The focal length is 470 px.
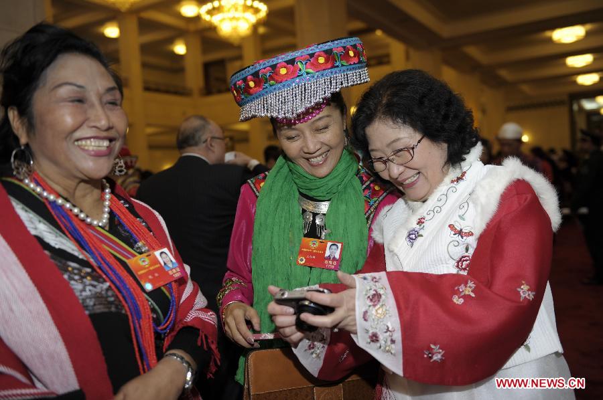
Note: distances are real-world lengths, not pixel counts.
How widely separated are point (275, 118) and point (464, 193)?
77 cm

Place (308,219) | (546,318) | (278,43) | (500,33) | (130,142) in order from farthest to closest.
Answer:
(278,43) > (130,142) > (500,33) > (308,219) > (546,318)

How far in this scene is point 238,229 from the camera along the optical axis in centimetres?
201

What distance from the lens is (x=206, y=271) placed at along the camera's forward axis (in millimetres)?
2779

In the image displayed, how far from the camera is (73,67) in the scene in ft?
4.03

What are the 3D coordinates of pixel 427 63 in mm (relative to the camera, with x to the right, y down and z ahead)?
(2816, -3056, 10594)

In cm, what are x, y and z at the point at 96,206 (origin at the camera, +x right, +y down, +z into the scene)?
(-60, 2, 138)

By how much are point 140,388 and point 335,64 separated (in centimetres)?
122

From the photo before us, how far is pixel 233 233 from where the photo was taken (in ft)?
6.60

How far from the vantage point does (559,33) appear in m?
11.3

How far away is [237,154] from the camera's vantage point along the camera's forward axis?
3.99 metres

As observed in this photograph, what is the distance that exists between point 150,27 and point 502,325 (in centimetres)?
1396

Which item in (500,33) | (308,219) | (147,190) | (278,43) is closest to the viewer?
(308,219)

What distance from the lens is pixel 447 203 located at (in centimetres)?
149

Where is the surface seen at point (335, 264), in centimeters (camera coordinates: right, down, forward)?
(13, 24, 176)

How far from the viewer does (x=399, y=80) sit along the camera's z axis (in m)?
1.55

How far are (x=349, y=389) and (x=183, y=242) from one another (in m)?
1.52

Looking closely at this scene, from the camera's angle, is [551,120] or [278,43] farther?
[551,120]

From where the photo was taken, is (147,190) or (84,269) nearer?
(84,269)

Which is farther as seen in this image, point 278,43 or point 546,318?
point 278,43

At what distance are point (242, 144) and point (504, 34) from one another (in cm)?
1136

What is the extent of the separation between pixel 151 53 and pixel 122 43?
4294 mm

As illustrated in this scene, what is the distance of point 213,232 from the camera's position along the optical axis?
279 centimetres
